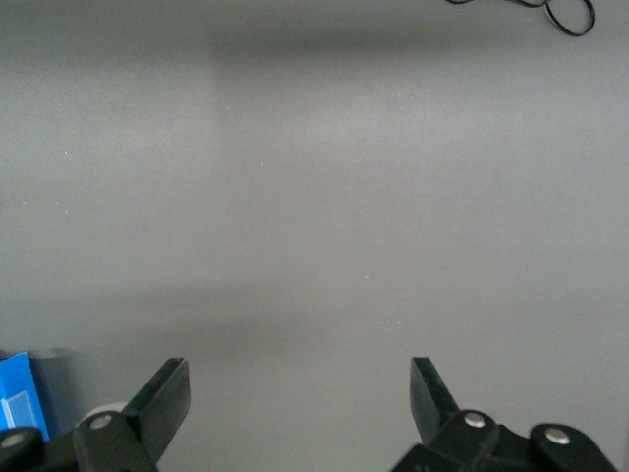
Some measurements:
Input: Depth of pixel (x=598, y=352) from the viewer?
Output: About 0.598m.
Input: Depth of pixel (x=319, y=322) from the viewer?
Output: About 0.569m.
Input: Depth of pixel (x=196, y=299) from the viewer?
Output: About 0.556m.
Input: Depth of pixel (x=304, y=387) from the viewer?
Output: About 0.586m.
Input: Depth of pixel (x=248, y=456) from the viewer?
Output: About 0.600m.
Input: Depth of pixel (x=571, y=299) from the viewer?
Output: About 0.581m.
